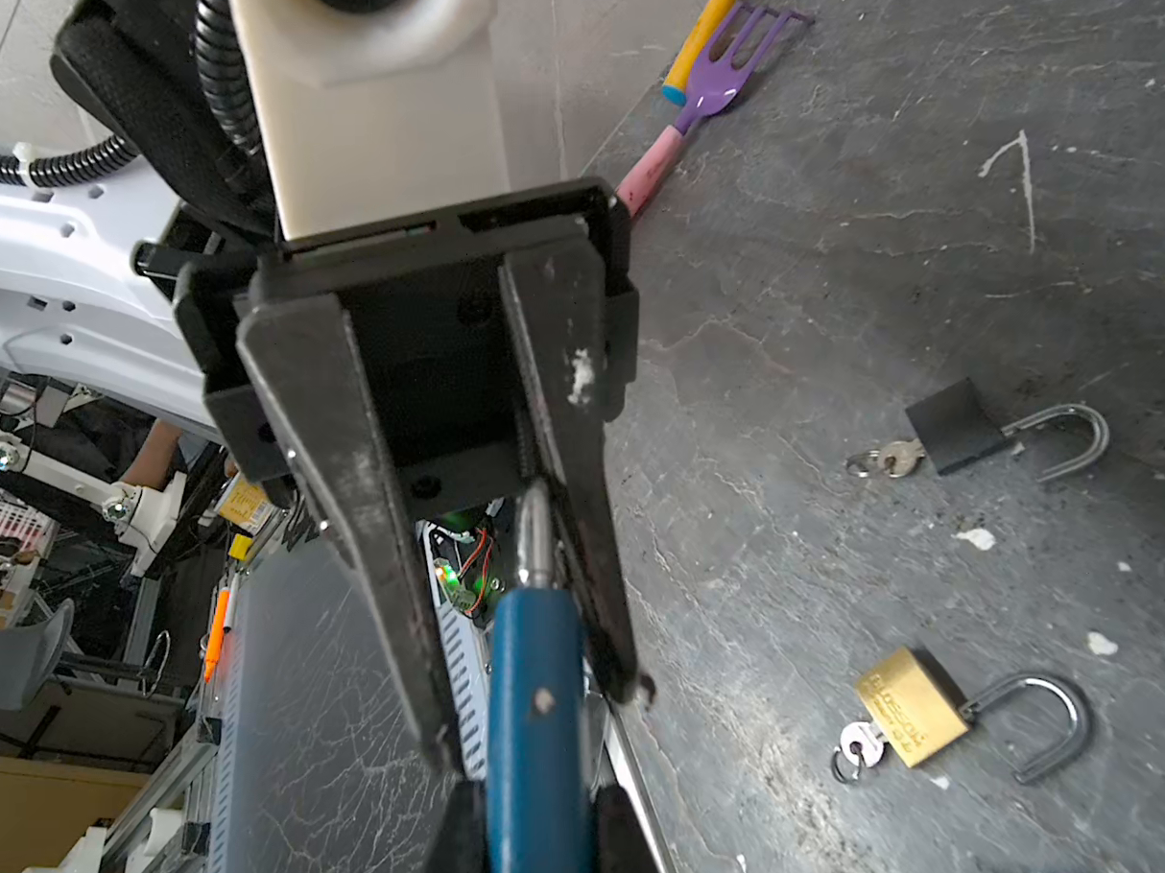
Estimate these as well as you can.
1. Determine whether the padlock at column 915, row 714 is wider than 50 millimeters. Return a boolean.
False
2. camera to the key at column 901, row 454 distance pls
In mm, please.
295 millimeters
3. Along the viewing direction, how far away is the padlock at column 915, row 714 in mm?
249 millimeters
